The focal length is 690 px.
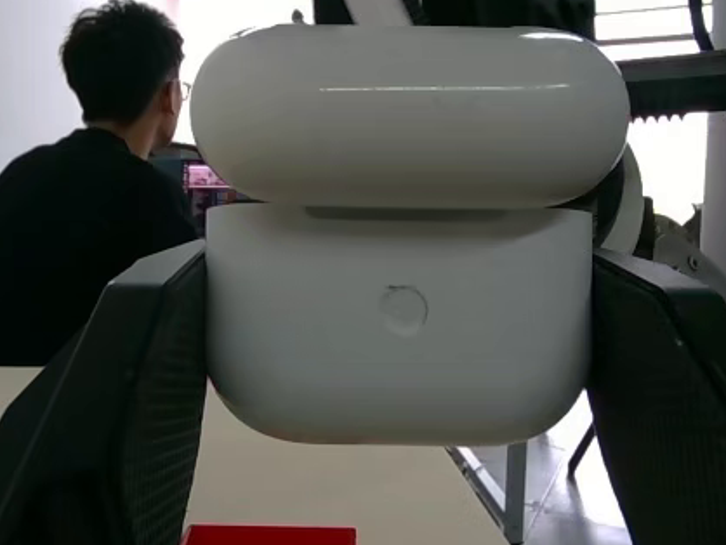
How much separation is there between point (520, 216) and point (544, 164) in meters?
0.011

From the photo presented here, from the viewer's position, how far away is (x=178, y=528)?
7.8 centimetres

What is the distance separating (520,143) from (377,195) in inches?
0.67

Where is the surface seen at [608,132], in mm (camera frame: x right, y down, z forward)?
(28, -16, 77)

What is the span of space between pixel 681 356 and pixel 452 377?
0.088 ft

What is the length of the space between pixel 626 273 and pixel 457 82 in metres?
0.032

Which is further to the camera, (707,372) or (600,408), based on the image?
(600,408)

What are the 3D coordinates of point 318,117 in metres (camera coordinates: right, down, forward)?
(-0.005, -0.017, 0.074)

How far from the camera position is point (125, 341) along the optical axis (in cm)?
6.9

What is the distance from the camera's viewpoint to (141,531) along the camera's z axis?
0.066 meters

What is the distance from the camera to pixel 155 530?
0.070m

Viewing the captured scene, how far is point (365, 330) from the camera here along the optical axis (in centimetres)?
8.6

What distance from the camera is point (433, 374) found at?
3.38 inches

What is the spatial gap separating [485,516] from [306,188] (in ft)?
1.429

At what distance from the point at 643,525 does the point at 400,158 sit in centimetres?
4.9

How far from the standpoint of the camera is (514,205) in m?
0.082

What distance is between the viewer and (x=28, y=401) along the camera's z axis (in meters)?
0.066

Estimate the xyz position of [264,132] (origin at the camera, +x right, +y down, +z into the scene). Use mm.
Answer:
(-11, -16, 75)

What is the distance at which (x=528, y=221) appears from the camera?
0.086m
